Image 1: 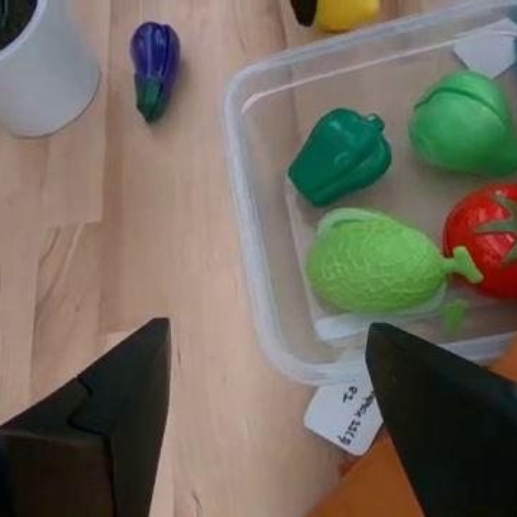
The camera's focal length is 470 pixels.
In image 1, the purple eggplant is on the left.
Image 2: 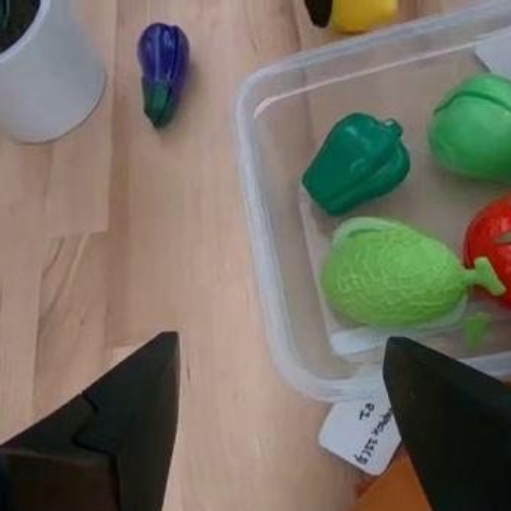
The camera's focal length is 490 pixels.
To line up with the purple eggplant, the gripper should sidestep left.
